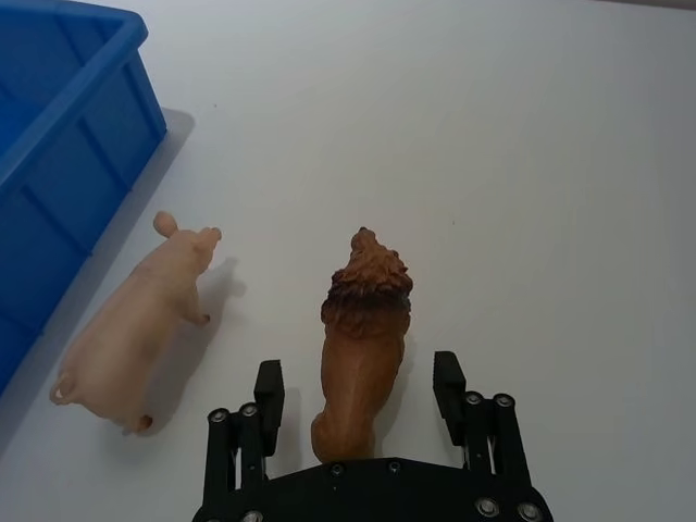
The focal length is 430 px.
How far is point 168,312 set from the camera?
16.9 cm

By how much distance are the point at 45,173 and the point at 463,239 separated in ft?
0.68

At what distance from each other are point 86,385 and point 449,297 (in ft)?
0.53

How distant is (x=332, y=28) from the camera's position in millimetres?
359

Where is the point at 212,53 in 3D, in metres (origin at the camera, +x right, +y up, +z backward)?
(-0.106, 0.165, -0.338)

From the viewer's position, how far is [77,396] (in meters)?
0.15

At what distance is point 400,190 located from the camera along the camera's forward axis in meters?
0.26

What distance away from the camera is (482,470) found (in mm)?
122

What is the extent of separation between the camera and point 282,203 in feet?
0.83

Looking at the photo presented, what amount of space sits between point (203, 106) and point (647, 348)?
30.6cm

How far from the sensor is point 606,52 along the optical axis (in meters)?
0.34

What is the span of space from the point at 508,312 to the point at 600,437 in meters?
0.07

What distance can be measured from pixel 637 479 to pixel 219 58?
0.37m

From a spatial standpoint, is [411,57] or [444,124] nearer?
[444,124]

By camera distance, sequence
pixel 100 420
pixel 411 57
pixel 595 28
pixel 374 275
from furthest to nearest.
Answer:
pixel 595 28 > pixel 411 57 > pixel 100 420 > pixel 374 275

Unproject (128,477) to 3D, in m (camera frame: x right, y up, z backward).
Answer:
(-0.088, -0.087, -0.171)

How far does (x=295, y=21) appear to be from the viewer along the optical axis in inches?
14.37

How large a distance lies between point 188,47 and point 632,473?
0.40 metres

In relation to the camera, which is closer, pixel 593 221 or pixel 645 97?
pixel 593 221

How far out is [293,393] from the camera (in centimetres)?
19.1

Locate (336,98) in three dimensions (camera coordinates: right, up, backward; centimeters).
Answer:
(-0.7, 11.8, -30.9)

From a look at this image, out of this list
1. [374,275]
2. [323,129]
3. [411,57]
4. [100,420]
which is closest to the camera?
[374,275]

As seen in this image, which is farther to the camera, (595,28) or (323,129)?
(595,28)
